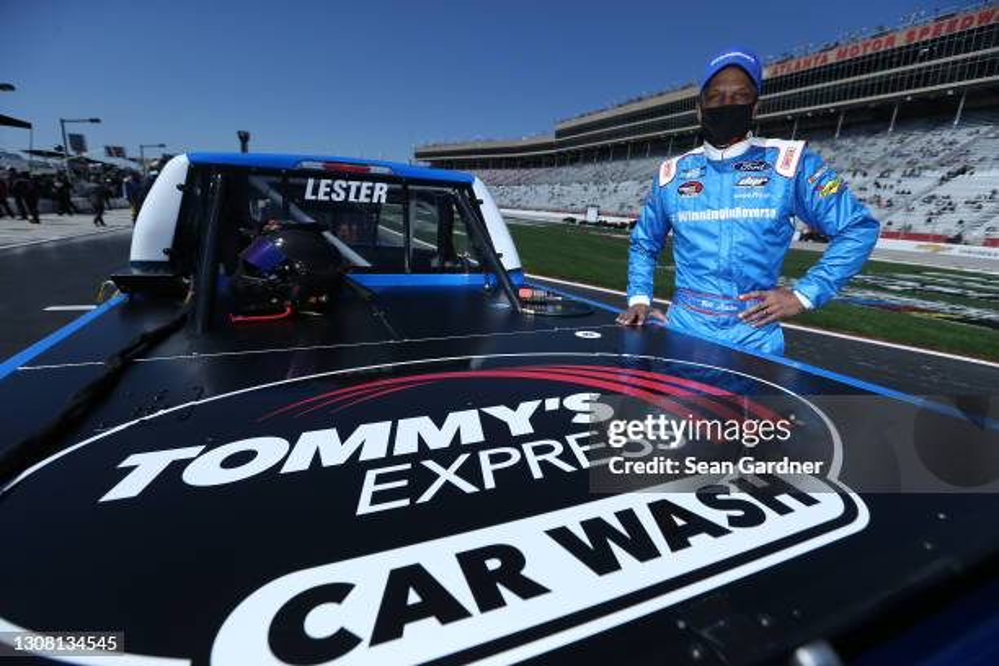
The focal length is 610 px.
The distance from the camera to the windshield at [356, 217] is 2.6 m.
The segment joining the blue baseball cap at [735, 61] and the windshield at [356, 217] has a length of 1.5 m.
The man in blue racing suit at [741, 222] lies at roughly 2.0 m from the camera.
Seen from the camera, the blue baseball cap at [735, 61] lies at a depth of 2.0 m.
